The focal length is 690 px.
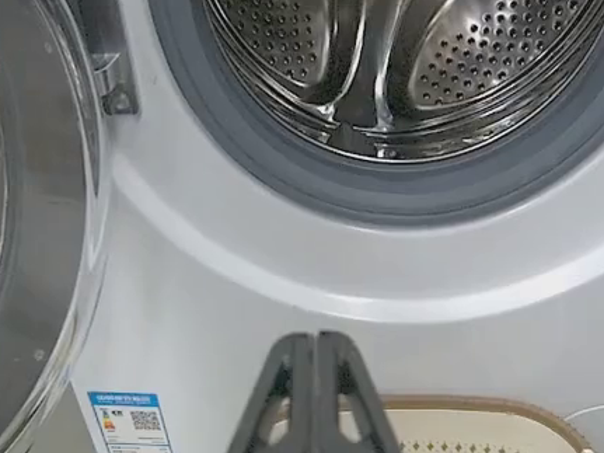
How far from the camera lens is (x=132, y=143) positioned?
51.4cm

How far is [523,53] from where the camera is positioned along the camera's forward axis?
0.485 metres

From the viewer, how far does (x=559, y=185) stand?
1.616ft

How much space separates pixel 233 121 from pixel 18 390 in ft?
0.816

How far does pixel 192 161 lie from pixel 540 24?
0.262 m

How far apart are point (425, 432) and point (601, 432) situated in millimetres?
161

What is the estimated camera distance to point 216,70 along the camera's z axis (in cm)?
48.6

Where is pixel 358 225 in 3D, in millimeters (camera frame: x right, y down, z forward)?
(42, 0, 529)

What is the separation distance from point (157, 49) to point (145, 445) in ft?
1.254

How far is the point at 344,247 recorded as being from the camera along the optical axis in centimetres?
53.8

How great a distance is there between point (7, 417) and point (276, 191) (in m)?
0.270

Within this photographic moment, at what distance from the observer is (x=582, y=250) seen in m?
0.511

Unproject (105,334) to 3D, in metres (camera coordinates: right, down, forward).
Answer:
(-0.169, 0.093, 0.585)

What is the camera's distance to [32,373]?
0.322m

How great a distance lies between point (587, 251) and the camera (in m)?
0.510

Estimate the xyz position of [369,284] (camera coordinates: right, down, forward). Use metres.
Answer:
(0.053, 0.047, 0.548)

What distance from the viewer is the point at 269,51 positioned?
0.520 m

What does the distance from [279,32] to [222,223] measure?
148 mm
